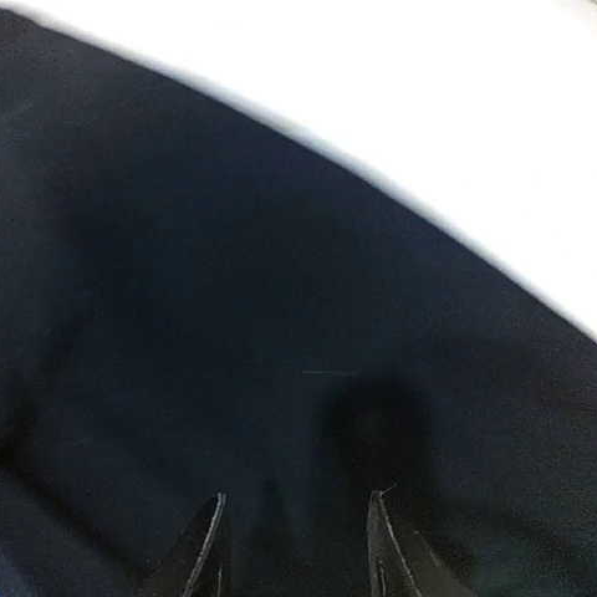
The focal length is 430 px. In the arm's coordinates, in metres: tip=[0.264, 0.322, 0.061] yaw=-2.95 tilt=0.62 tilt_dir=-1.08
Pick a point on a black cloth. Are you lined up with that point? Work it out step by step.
Black cloth: pixel (161, 310)
Going straight down, the gripper lands at: (327, 469)
Error right in the picture ≈ -0.063 m
Error up in the picture ≈ 0.059 m
Picture right, in the arm's axes = (cos(yaw), sin(yaw)) = (cos(-2.95), sin(-2.95)) = (-0.982, -0.190)
Picture up, in the arm's axes = (-sin(yaw), cos(yaw)) = (0.190, -0.982)
Move = error right × picture right + error up × picture up = -0.063 × (-0.982, -0.190) + 0.059 × (0.190, -0.982) = (0.073, -0.046) m
Goal = tip + move = (0.264, 0.322) + (0.073, -0.046) = (0.337, 0.276) m
Distance to move = √(0.073² + (-0.046)²) = 0.086 m
Lined up (within 0.02 m)? 0.086 ≥ 0.02, so no
